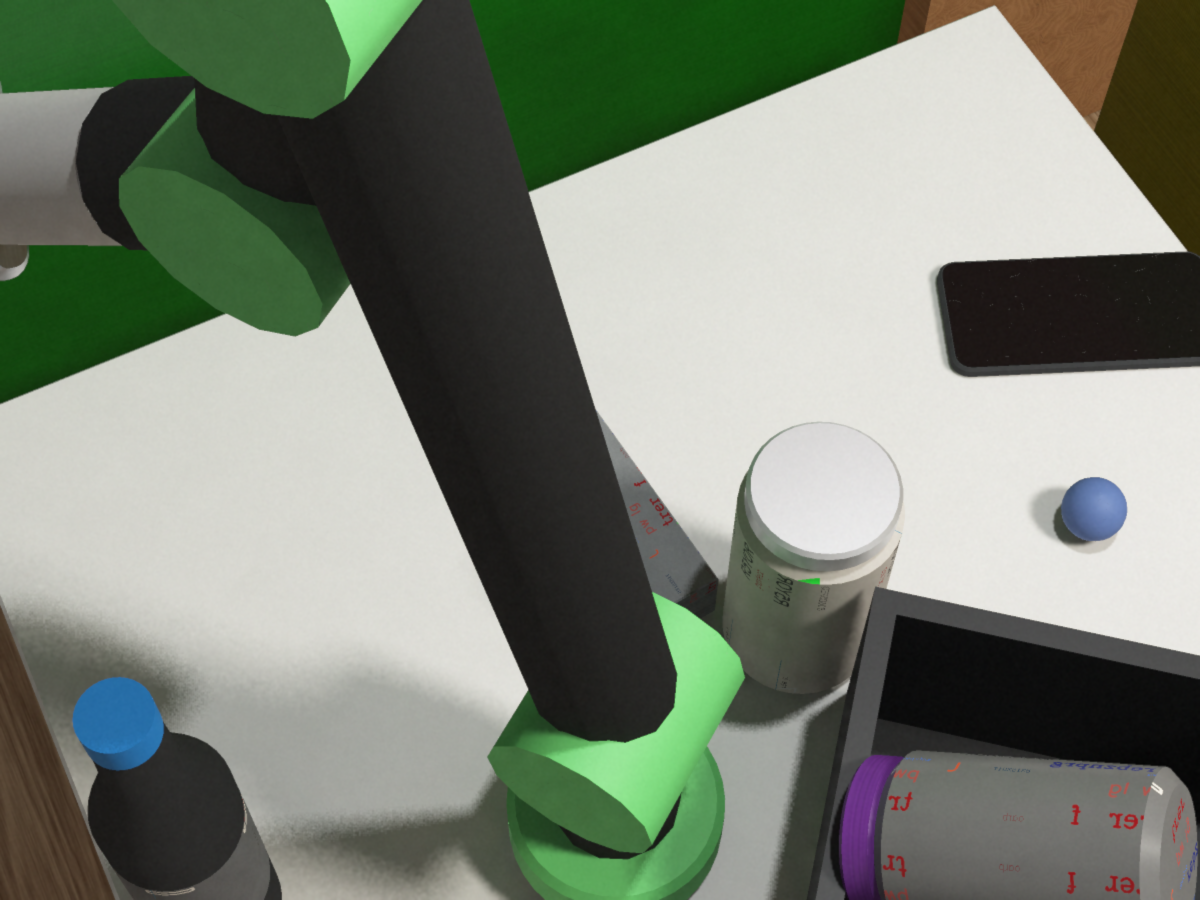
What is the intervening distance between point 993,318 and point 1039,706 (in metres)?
0.250

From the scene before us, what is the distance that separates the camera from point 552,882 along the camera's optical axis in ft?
3.002

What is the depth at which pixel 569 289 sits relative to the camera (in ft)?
3.652

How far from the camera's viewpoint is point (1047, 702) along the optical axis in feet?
3.035

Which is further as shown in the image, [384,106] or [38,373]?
[38,373]

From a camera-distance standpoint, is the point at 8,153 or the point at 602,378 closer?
the point at 8,153

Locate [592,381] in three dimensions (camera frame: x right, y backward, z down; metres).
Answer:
(-0.004, -1.084, -0.037)

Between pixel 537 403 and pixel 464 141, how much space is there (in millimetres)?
113

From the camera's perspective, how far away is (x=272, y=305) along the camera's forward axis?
0.654 meters

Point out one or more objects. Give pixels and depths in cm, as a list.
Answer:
- bottle [166,804]: 78.6 cm

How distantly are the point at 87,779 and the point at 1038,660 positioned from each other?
451mm

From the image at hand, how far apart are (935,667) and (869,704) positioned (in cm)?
6.9

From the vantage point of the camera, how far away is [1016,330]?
42.91 inches

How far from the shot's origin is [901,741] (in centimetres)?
98.0

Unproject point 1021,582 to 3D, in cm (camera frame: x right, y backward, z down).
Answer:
(21.3, -102.5, 6.7)

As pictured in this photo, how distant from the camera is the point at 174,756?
2.546 ft

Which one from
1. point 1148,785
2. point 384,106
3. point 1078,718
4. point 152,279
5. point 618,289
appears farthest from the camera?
point 152,279

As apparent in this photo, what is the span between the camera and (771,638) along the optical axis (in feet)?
3.095
